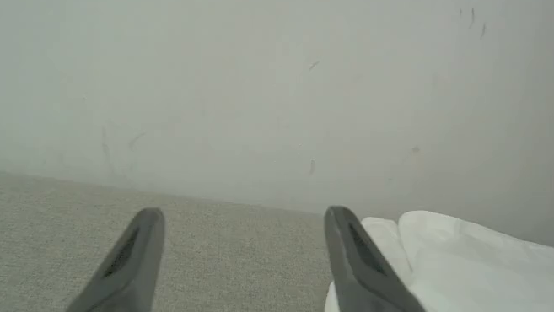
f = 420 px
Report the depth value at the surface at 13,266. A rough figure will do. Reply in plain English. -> Relative to the camera, the surface at 13,266 sits at a depth of 26 centimeters.
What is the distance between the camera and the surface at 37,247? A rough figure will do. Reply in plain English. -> The depth of the surface at 37,247 is 28 centimeters.
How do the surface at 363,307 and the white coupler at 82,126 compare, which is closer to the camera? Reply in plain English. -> I don't see any white coupler in this image.
